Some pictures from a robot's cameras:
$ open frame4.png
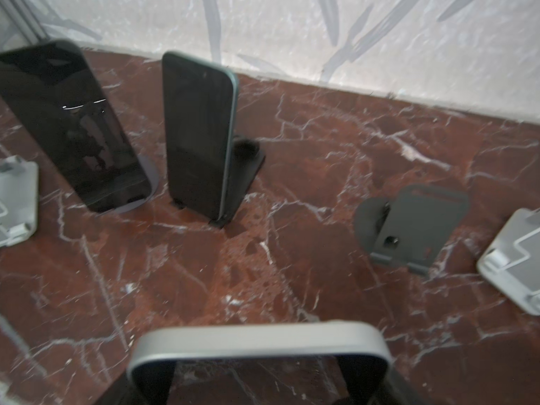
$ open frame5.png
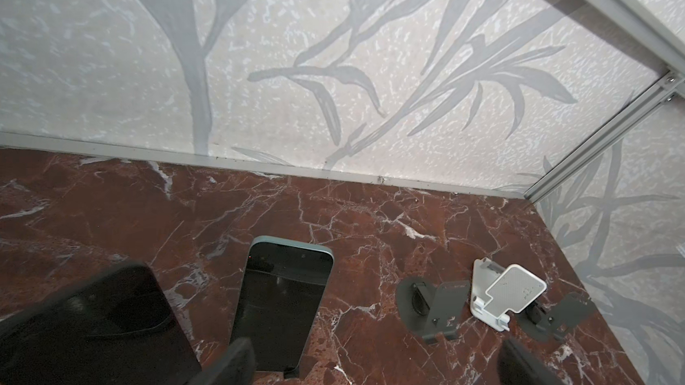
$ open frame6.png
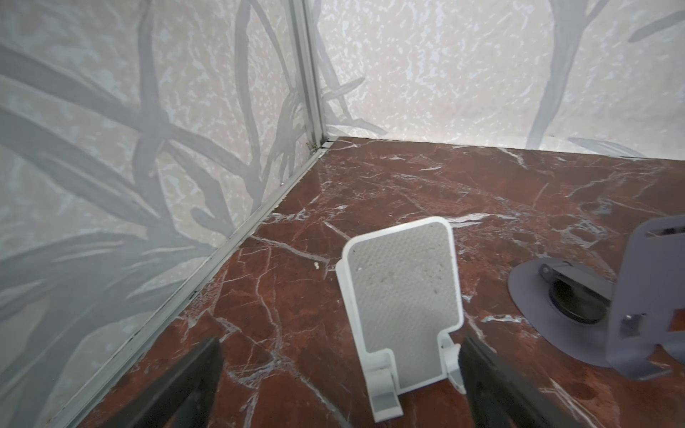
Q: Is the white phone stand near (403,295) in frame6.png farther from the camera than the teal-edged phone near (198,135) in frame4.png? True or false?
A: False.
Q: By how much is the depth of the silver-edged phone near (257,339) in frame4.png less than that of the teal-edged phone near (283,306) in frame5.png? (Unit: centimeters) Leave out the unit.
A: 18.9
